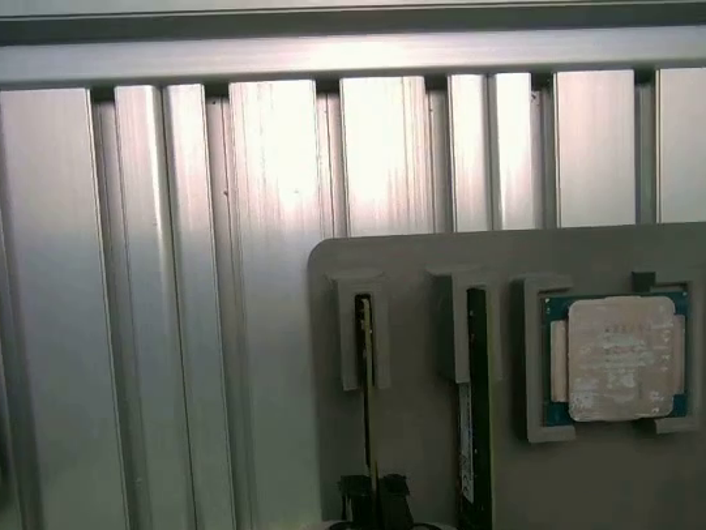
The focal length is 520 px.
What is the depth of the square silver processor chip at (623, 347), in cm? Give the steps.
Physical size ≈ 4.3 cm
Endpoints: (623, 296), (623, 419)
Apparent size = 419 - 296 = 123 px
Depth = focal length × physical size / apparent size = 520 × 4.3 / 123 = 18.2 cm
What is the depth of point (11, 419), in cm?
18.6
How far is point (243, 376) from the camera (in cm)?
19.0
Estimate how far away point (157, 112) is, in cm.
18.3
